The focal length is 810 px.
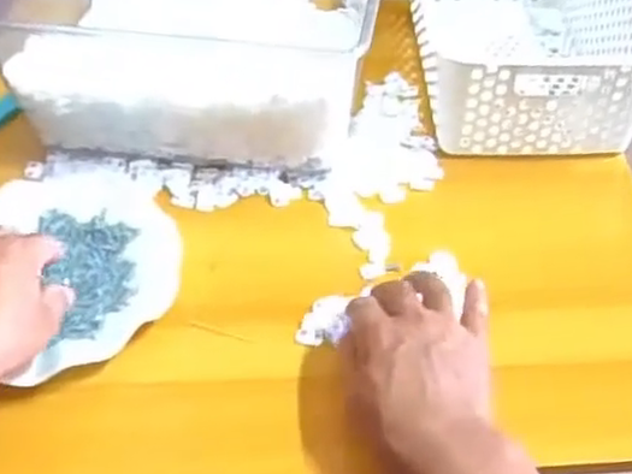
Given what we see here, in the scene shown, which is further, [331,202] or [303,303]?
[331,202]

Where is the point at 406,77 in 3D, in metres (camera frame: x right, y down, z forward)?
(0.091, -0.160, 0.798)

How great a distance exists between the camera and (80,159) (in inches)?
27.50

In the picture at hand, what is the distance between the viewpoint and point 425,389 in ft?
1.523

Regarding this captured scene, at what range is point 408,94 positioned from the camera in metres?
0.766

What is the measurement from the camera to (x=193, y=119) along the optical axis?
64.5cm

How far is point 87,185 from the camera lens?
2.204 feet

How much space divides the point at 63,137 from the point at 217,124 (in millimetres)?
140

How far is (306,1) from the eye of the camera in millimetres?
832

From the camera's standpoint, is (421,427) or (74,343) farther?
(74,343)

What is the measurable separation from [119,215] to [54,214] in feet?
0.158

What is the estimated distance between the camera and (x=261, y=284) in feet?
2.005

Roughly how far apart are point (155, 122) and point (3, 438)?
25.9 cm

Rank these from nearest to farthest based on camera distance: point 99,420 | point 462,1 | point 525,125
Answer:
point 99,420
point 525,125
point 462,1

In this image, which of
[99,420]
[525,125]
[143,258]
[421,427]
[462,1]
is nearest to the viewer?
[421,427]

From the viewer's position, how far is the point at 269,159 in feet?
2.204

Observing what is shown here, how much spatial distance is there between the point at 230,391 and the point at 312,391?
0.192 ft

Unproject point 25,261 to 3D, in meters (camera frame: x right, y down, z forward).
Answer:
(-0.169, 0.013, 0.507)

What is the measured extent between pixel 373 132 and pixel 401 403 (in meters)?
0.323

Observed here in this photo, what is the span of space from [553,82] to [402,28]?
0.559 feet

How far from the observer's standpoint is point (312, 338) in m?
0.568

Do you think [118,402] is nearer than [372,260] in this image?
Yes

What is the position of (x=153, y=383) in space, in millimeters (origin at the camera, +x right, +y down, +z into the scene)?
(-104, 95, 555)
